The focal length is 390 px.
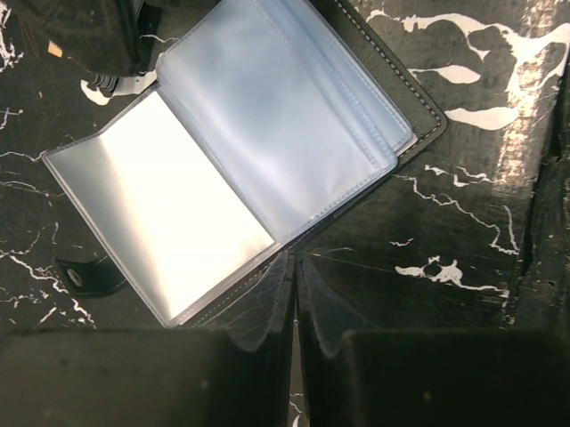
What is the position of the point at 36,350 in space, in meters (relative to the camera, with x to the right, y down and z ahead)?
(-0.021, 0.012, 0.033)

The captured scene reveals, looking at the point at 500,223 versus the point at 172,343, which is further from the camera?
the point at 500,223

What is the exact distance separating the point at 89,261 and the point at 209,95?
0.12 meters

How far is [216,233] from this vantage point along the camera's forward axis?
0.17 m

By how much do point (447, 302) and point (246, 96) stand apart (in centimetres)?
12.0

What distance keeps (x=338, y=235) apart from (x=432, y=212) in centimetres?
4.0

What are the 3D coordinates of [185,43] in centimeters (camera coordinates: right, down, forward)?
(-4.3, -7.4, 16.8)

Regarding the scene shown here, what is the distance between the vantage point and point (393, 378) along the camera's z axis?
3.0cm

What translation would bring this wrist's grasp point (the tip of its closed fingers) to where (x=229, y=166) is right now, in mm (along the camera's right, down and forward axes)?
(-28, -40, 21)

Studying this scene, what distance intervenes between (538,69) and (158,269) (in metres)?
0.17

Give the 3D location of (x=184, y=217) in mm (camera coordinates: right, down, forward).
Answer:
(-44, 2, 172)

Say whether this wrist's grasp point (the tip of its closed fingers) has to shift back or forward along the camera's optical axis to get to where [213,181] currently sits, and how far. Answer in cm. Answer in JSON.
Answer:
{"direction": "forward", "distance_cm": 2.6}

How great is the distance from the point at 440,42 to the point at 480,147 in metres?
0.04

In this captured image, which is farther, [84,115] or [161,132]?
[84,115]

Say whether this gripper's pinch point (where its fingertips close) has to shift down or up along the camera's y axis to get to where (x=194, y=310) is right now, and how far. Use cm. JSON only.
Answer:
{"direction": "down", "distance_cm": 2.3}

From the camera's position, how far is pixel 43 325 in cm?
23.7

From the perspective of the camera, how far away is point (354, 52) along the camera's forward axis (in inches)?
5.97

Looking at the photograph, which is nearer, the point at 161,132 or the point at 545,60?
the point at 545,60

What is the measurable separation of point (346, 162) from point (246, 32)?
6.8cm

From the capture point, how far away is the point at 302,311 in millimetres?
88

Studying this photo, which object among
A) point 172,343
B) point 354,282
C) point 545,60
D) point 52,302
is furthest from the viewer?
point 52,302

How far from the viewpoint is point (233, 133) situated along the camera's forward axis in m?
0.17

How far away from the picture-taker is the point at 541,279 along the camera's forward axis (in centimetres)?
15.3

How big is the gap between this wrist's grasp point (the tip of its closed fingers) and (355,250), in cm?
3.3

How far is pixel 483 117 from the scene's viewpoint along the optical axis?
0.471 feet

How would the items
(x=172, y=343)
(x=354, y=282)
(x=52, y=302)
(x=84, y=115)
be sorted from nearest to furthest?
(x=172, y=343)
(x=354, y=282)
(x=84, y=115)
(x=52, y=302)

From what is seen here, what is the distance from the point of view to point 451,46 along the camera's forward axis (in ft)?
0.47
